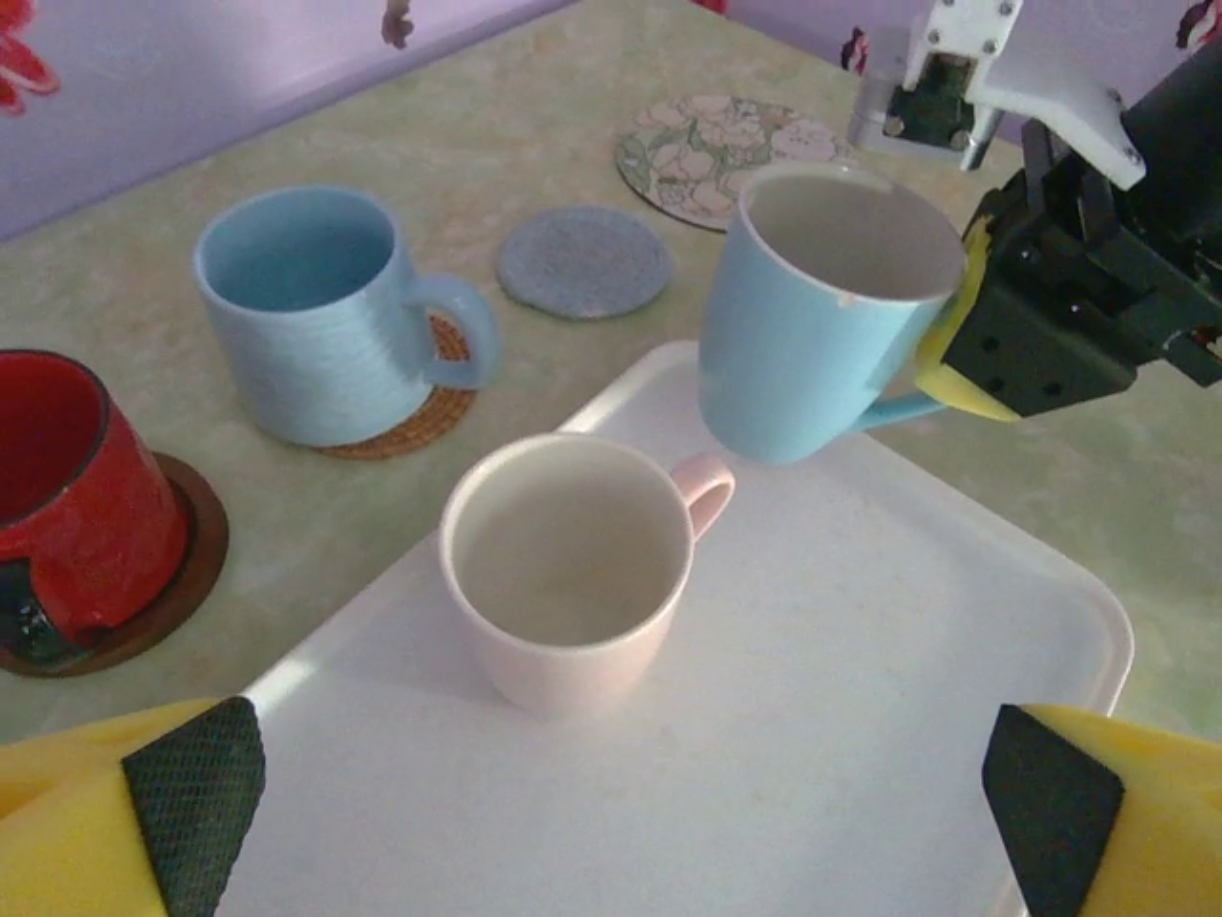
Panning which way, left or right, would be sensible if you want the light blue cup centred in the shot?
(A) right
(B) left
(A)

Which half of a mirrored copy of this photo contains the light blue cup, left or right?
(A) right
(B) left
(B)

